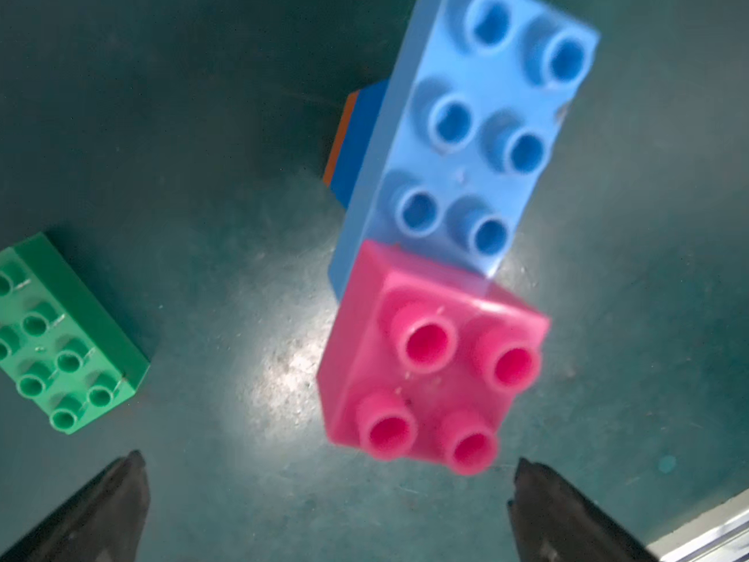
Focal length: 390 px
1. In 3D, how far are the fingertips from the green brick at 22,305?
11.5 cm
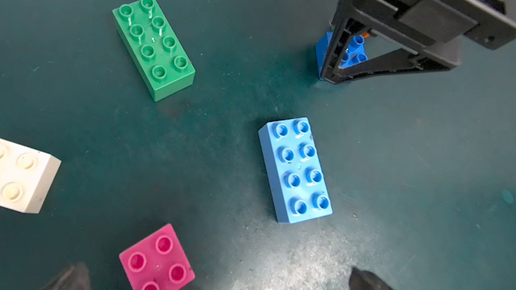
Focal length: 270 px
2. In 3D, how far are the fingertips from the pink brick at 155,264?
6.6 cm
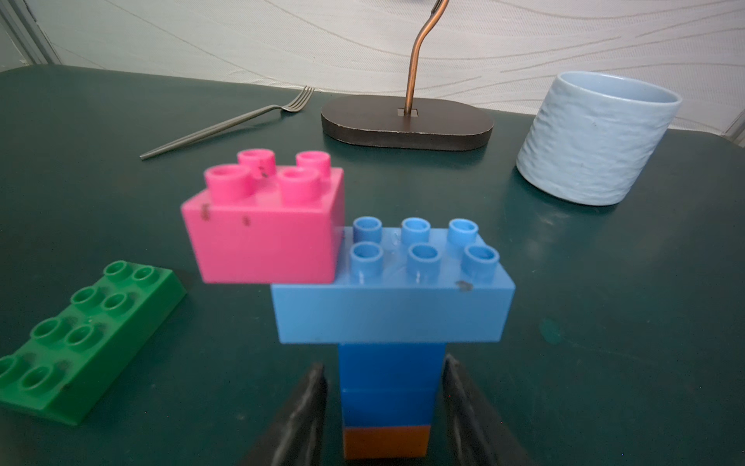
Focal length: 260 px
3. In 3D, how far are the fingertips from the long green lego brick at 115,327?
12.9 cm
